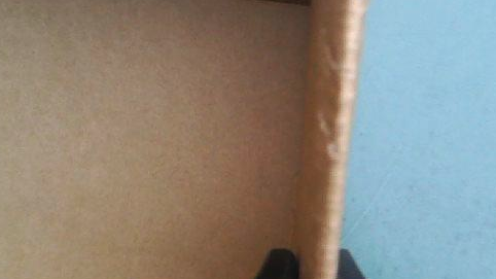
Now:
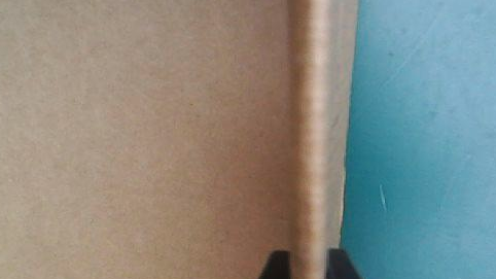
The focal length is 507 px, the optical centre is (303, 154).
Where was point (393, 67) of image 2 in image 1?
[345, 230]
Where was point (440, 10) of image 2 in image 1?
[381, 186]
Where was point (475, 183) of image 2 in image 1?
out of view
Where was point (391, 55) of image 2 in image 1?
[343, 220]
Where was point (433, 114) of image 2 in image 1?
[380, 272]
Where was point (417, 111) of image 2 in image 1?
[366, 269]
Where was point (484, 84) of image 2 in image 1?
[420, 247]
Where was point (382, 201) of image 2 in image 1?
out of view
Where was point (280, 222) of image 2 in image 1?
out of view
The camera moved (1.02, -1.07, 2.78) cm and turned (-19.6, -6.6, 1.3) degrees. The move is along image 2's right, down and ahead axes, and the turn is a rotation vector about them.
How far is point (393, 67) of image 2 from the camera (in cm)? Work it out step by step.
Same point in image 1: (345, 230)
Lens distortion: small
With the camera's turn undone = (345, 230) rotated by (19.6, 6.6, -1.3) degrees = (406, 53)
Shift in y = 53 - 67 = -14 px
Pixels from centre = 53 - 154 = -101 px
Depth = (focal length * move down - pixels from centre * move ahead) / shift = (507 * (-1.07) - (-101) * 2.78) / (-14) = (-542.49 - (-280.78)) / (-14) = -261.71 / (-14) = 18.7 cm
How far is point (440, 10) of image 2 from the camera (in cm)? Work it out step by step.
Same point in image 1: (381, 186)
Lens distortion: small
With the camera's turn undone = (381, 186) rotated by (19.6, 6.6, -1.3) degrees = (446, 4)
Shift in x = 446 - 440 = 6 px, too small to triangulate
Estimated depth: about 18.0 cm
